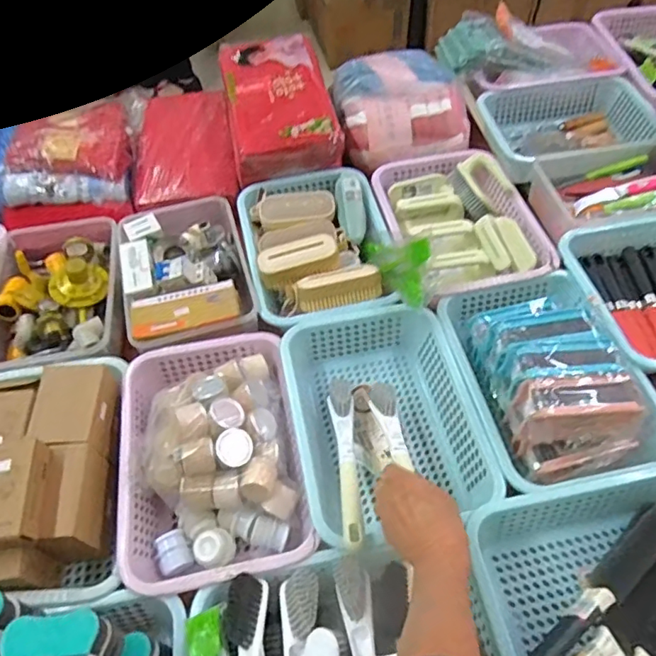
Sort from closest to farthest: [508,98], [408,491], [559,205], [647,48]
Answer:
[408,491]
[559,205]
[508,98]
[647,48]

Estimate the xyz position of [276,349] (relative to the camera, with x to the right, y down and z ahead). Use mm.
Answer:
(-72, 30, 745)

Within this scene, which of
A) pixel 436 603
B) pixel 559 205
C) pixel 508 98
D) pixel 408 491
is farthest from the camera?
pixel 508 98

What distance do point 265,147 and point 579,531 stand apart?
72.1cm

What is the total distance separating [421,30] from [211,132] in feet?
5.395

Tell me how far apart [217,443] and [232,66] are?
2.469ft

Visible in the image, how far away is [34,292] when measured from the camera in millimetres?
800

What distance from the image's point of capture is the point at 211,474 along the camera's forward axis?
2.034 ft

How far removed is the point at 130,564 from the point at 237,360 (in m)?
0.274

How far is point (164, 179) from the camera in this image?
968 millimetres

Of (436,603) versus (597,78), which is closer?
(436,603)

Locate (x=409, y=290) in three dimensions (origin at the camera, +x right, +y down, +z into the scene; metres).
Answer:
(0.114, -0.052, 0.740)

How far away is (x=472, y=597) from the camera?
1.765ft

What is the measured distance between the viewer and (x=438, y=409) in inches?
29.24

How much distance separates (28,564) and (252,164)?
2.124 ft

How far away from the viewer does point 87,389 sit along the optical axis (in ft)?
2.188

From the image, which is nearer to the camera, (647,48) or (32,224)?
(32,224)

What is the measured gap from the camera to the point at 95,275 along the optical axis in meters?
0.796

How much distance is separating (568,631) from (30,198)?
37.78 inches

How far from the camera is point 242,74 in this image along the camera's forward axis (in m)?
0.999

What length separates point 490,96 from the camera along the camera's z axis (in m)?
1.051

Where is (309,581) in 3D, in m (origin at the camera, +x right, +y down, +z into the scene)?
(-0.019, 0.267, 0.559)
